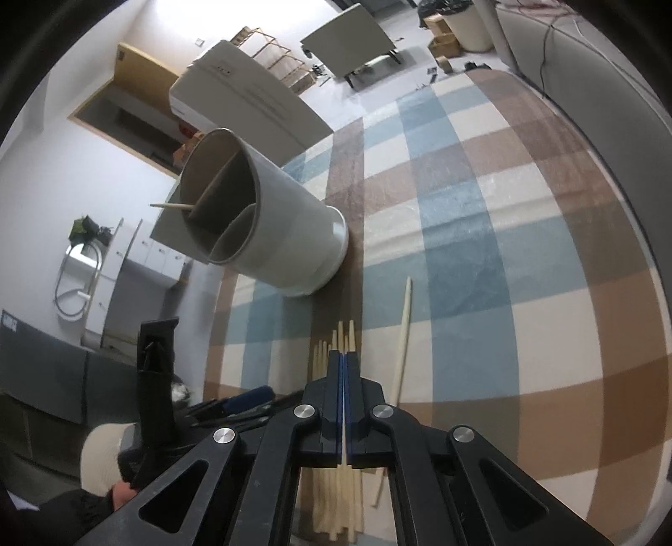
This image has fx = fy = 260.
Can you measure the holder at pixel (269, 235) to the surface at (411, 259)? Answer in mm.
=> 124
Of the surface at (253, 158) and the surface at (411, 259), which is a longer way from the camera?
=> surface at (411, 259)
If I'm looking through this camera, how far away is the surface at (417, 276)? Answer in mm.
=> 213
